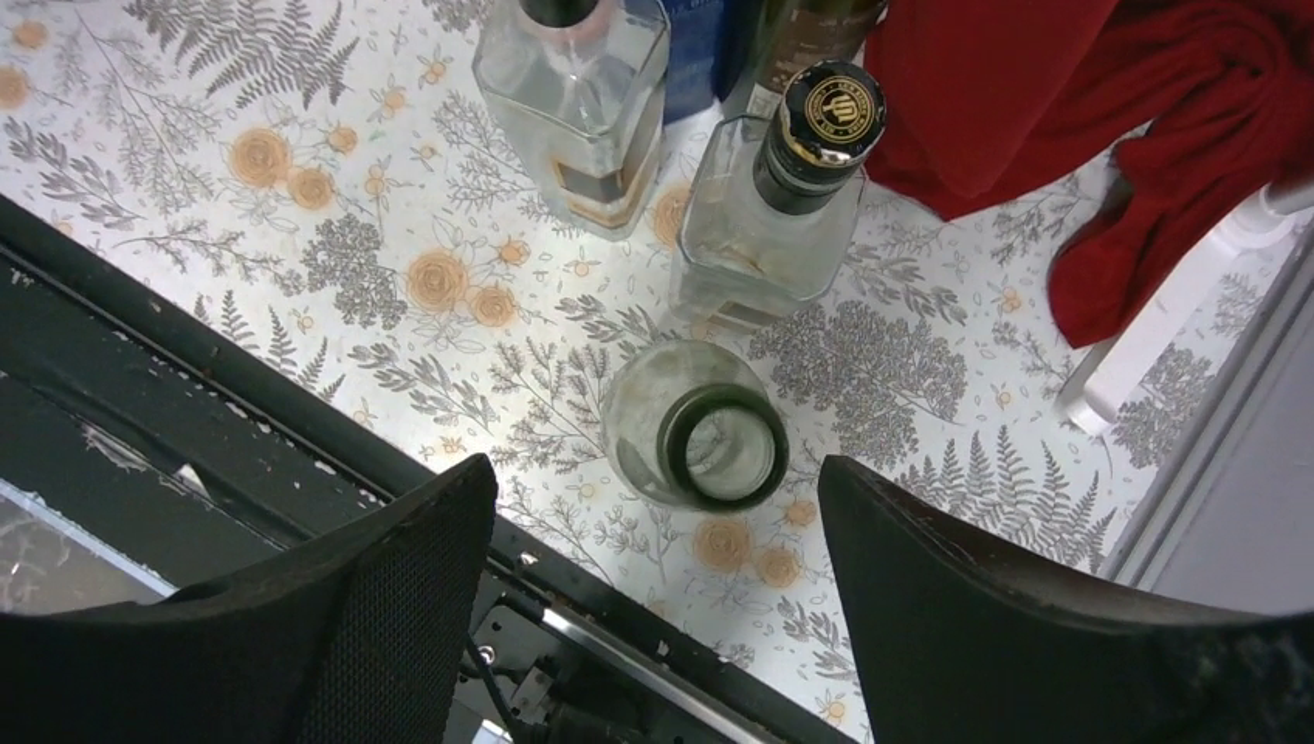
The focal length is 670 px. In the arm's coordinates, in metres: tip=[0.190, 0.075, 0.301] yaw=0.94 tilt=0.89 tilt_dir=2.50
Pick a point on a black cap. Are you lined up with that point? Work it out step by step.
Black cap: at (828, 127)
Spot straight below the gripper: (659, 460)
Gap right in the image ≈ 0.045 m
Gap up in the image ≈ 0.085 m
Image right, in the arm's axes = (cos(yaw), sin(yaw)) = (cos(0.94), sin(0.94)) = (0.590, 0.808)
Image up, in the arm's axes = (-sin(yaw), cos(yaw)) = (-0.808, 0.590)
Move = gap right × image right + gap up × image up = 0.045 × (0.590, 0.808) + 0.085 × (-0.808, 0.590) = (-0.042, 0.087) m
Target = tip + move = (0.190, 0.075) + (-0.042, 0.087) = (0.148, 0.162) m
Distance to move = √((-0.042)² + 0.087²) = 0.097 m
Lined up (within 0.02 m)? 0.097 ≥ 0.02, so no
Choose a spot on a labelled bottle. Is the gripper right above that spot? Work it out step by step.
Labelled bottle: at (769, 225)
Spot straight below the gripper: (659, 460)
Gap right in the image ≈ 0.040 m
Gap up in the image ≈ 0.075 m
Image right, in the arm's axes = (cos(yaw), sin(yaw)) = (cos(0.94), sin(0.94)) = (0.590, 0.808)
Image up, in the arm's axes = (-sin(yaw), cos(yaw)) = (-0.808, 0.590)
Move = gap right × image right + gap up × image up = 0.040 × (0.590, 0.808) + 0.075 × (-0.808, 0.590) = (-0.037, 0.077) m
Target = tip + move = (0.190, 0.075) + (-0.037, 0.077) = (0.153, 0.152) m
Distance to move = √((-0.037)² + 0.077²) = 0.085 m
Lined up (within 0.02 m)? 0.085 ≥ 0.02, so no
